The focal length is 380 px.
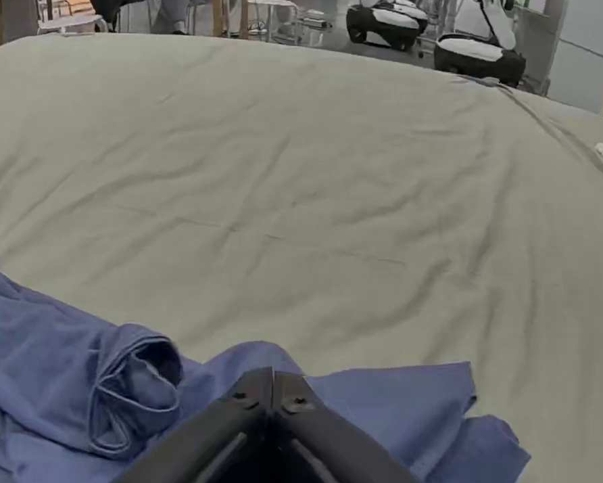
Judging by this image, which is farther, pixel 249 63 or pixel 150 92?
pixel 249 63

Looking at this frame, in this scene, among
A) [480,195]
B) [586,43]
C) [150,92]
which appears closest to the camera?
[480,195]

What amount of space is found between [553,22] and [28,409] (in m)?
3.549

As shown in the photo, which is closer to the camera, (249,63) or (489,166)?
(489,166)

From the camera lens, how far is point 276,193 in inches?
15.87

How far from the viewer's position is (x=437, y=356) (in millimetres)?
268

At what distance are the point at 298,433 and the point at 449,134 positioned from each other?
0.612 metres

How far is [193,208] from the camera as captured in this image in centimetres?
36.8

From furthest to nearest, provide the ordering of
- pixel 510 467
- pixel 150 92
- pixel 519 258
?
1. pixel 150 92
2. pixel 519 258
3. pixel 510 467

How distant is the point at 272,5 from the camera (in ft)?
6.842

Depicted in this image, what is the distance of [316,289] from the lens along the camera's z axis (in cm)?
30.7

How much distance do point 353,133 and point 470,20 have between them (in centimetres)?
352.6

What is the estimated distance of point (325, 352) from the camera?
26.4 centimetres

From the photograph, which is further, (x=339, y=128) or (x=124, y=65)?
(x=124, y=65)

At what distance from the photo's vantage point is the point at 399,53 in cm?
318.8

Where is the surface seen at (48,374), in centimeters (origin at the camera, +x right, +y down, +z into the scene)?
(-13.9, 7.8, 17.7)

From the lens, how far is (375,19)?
10.075ft

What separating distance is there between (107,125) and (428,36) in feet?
13.169

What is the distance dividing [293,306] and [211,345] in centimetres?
6.9

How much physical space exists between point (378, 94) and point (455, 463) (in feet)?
2.214

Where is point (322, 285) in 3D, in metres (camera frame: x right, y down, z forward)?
(0.017, 0.036, 0.310)

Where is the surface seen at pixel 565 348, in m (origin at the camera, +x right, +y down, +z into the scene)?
(0.229, 0.098, 0.279)

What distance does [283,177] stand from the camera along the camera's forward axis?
1.400 ft
